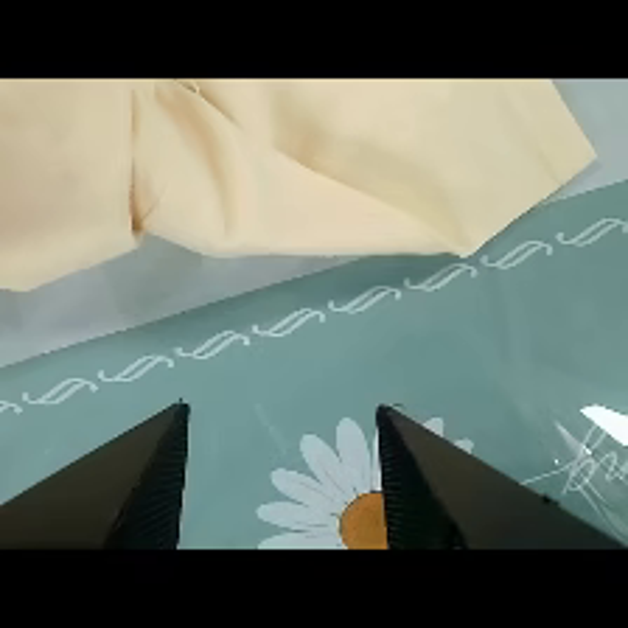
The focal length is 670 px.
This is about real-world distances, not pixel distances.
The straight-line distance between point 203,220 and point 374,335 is 0.090 m.
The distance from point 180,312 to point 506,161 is 0.151 m.
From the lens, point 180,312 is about 0.288 m away.
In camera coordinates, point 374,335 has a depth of 0.299 m.
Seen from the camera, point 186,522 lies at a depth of 0.316 m.
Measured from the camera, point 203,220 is 0.278 m away.
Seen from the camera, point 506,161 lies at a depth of 0.283 m.
